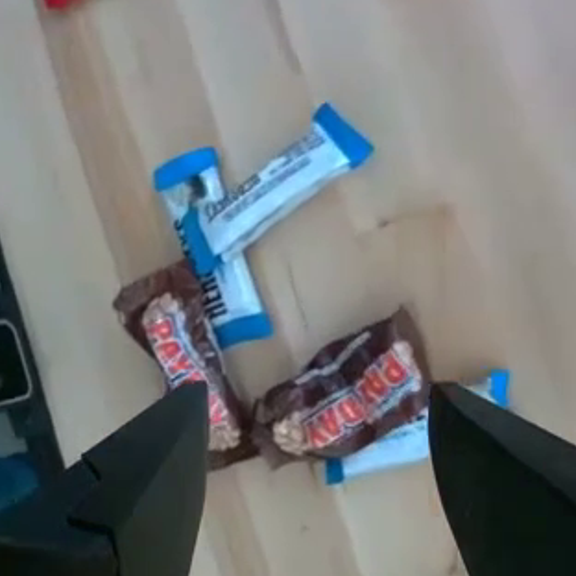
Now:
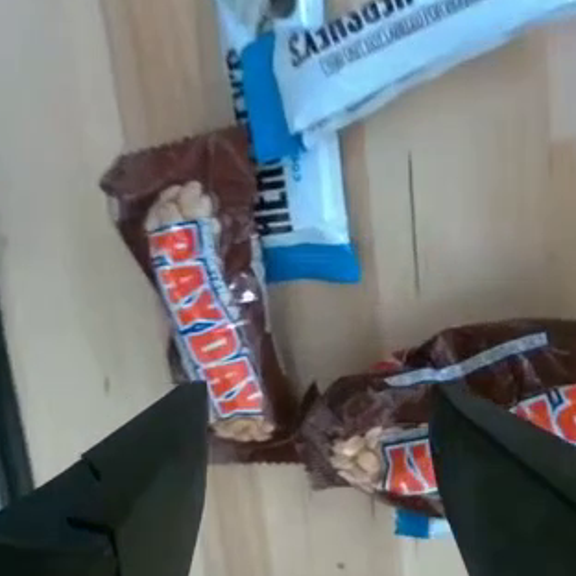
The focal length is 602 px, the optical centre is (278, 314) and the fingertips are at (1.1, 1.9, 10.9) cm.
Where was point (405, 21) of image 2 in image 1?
[259, 190]
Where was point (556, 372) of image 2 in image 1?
[377, 348]
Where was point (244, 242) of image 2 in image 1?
[201, 322]
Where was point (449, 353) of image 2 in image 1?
[327, 357]
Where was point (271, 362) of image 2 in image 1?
[230, 392]
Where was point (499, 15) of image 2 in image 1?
[304, 180]
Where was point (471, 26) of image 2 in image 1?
[293, 187]
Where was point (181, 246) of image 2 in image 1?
[165, 330]
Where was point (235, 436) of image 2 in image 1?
[217, 446]
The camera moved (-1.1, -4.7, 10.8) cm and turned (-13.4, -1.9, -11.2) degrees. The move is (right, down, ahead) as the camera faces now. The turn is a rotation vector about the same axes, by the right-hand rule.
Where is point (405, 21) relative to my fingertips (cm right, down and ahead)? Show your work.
In image 1: (259, 190)
Lens distortion: small
Corrected for the turn = (259, 190) rotated by (13.4, 1.9, 11.2) degrees = (319, 34)
Disparity in x = 319 - 405 = -86 px
Pixels from centre = 319 - 278 = 41 px
Depth = (focal length * move right - pixels from centre * move ahead) / disparity = (602 * (-1.1) - 41 * 10.8) / (-86) = (-662.2 - 442.8) / (-86) = -1105 / (-86) = 12.8 cm
Right of the camera = (x - centre x) * depth / focal length = (405 - 278) * 12.8 / 602 = 2.7 cm
Down from the camera = (y - centre y) * depth / focal length = (21 - 314) * 12.8 / 602 = -6.2 cm
Offset = (right, down, depth) - fingertips = (2.7, -6.2, 12.8) - (1.1, 1.9, 10.9) = (1.6, -8.1, 1.9) cm
If I closed now, would that point be between the fingertips? no
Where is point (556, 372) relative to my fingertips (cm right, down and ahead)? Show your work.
In image 1: (377, 348)
Lens distortion: small
Corrected for the turn = (377, 348) rotated by (13.4, 1.9, 11.2) degrees = (404, 228)
Disparity in x = 404 - 556 = -152 px
Pixels from centre = 404 - 278 = 126 px
Depth = (focal length * move right - pixels from centre * move ahead) / disparity = (602 * (-1.1) - 126 * 10.8) / (-152) = (-662.2 - 1360.8) / (-152) = -2023 / (-152) = 13.3 cm
Right of the camera = (x - centre x) * depth / focal length = (556 - 278) * 13.3 / 602 = 6.1 cm
Down from the camera = (y - centre y) * depth / focal length = (372 - 314) * 13.3 / 602 = 1.3 cm
Offset = (right, down, depth) - fingertips = (6.1, 1.3, 13.3) - (1.1, 1.9, 10.9) = (5.0, -0.6, 2.4) cm
If I closed now, would that point be between the fingertips? no
